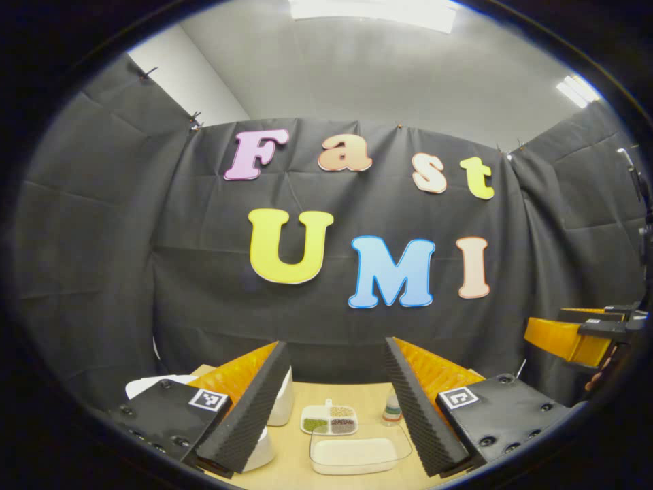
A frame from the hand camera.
| depth of the light wooden table located at (366, 398) | 60.3 cm. |
| the spot at (452, 228)/the spot at (303, 384) closer to camera | The spot at (303, 384). |
| camera depth of the spot at (372, 228) | 88.6 cm. |
| camera-to-spot at (324, 355) distance | 80.3 cm. |
| camera depth of the spot at (220, 279) | 84.5 cm. |
| spatial distance the spot at (303, 384) to the spot at (147, 211) | 113.7 cm. |
| depth reading for the spot at (298, 114) | 226.7 cm. |
